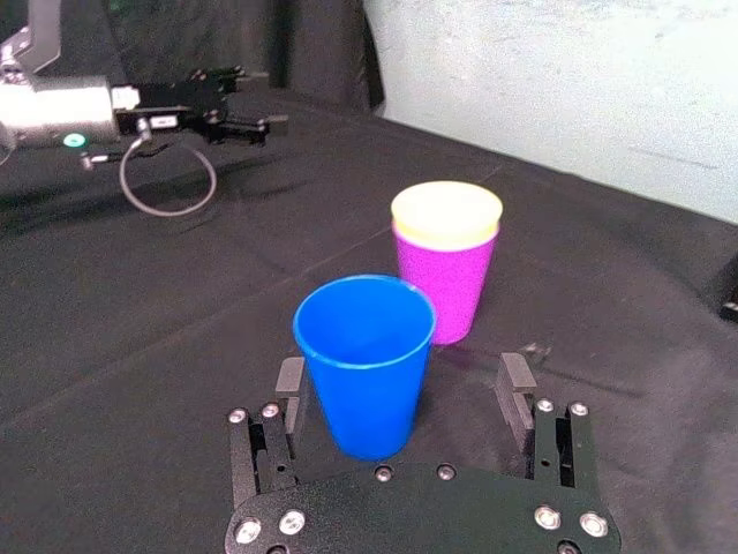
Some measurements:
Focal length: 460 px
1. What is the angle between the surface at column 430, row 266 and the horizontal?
84 degrees
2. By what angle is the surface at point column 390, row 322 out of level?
86 degrees
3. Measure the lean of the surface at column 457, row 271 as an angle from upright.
8 degrees
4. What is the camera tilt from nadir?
54 degrees
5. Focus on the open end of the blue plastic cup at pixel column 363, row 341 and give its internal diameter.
2.4 in
